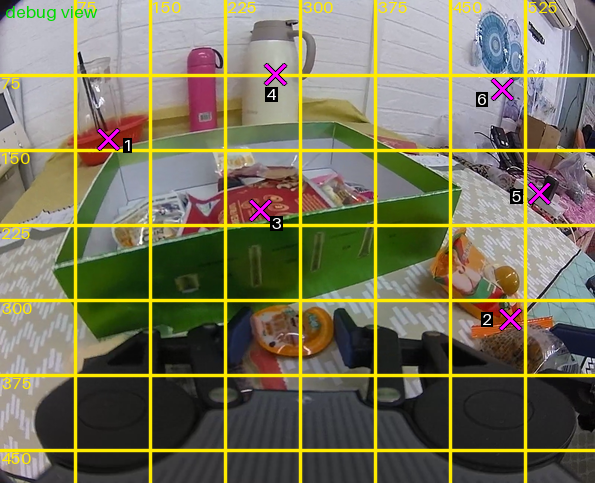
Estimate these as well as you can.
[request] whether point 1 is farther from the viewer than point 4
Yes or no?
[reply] No.
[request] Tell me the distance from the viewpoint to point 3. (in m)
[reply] The camera is 0.193 m from point 3.
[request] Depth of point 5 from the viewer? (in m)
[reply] Roughly 0.617 m from the viewpoint.
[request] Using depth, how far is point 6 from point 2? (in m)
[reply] ~1.365 m
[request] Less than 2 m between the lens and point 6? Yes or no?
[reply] Yes.
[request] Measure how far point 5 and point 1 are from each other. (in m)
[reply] Estimated: 1.106 m.
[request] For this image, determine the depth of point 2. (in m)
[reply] Maybe 0.163 m.
